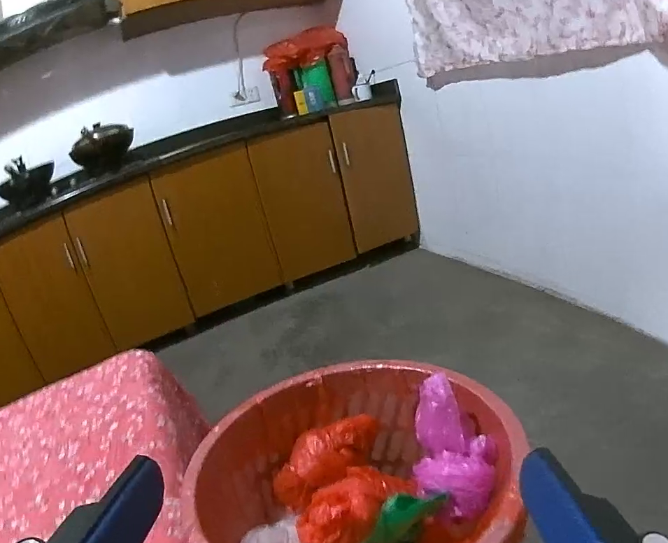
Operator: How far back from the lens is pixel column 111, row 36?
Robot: 177.3 centimeters
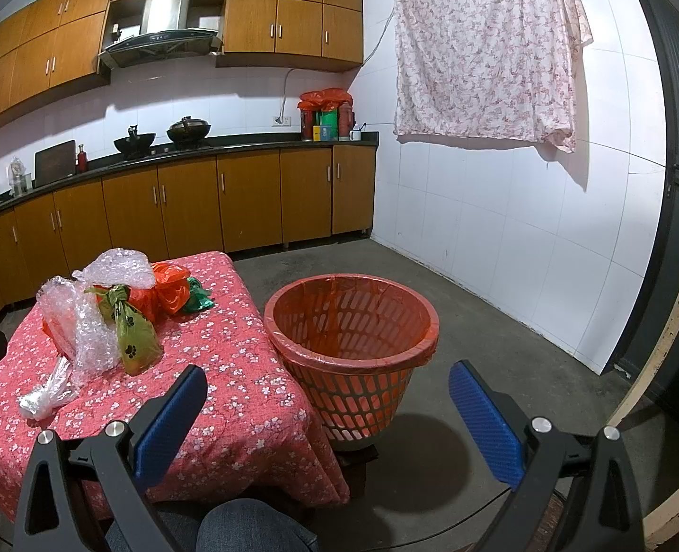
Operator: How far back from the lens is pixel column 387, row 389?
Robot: 39.2 centimeters
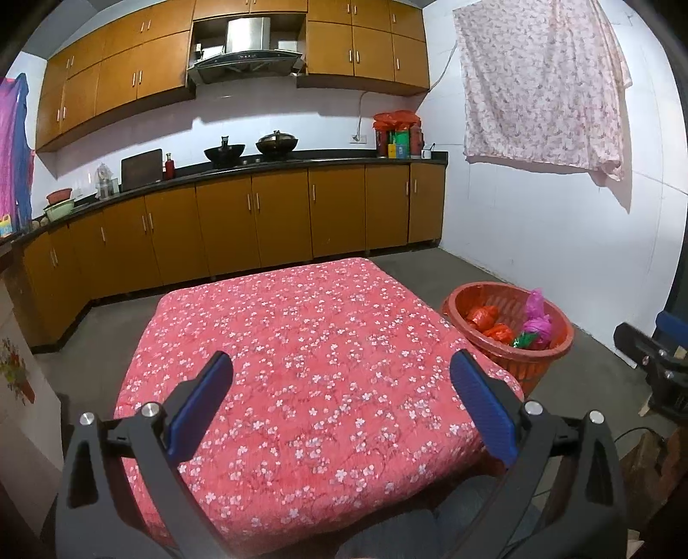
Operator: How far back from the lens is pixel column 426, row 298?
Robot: 147.8 centimeters
